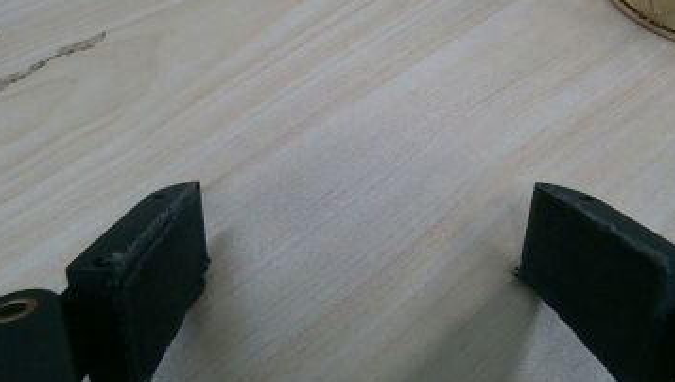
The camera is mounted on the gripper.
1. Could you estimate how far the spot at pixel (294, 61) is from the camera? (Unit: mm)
143 millimetres
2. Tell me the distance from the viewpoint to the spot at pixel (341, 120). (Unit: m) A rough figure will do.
0.13 metres
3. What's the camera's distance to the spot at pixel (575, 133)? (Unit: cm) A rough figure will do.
13 centimetres
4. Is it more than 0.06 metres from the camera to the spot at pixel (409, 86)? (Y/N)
Y
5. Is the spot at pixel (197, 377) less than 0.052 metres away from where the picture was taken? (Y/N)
N
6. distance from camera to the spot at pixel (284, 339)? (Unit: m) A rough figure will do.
0.11 metres
